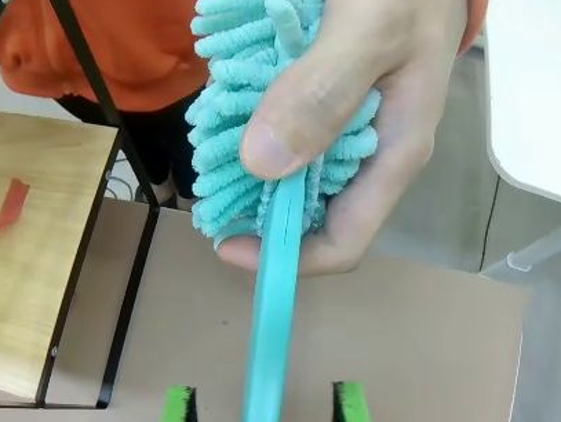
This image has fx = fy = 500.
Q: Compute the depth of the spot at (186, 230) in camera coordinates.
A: The spot at (186, 230) sits 48.6 centimeters from the camera.
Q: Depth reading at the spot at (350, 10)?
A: The spot at (350, 10) is at a depth of 14.2 centimeters.
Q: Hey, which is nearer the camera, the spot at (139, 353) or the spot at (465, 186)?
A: The spot at (139, 353) and the spot at (465, 186) differ in depth, and the closer of them is the spot at (139, 353).
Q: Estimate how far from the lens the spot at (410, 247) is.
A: Seen from the camera, the spot at (410, 247) lies at a depth of 145.3 centimeters.
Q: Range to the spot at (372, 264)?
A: Measured from the camera, the spot at (372, 264) is 48.8 centimeters away.
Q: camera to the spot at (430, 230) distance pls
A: The spot at (430, 230) sits 147.5 centimeters from the camera.
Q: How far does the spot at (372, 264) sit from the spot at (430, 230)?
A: The distance from the spot at (430, 230) to the spot at (372, 264) is 105.3 centimeters.
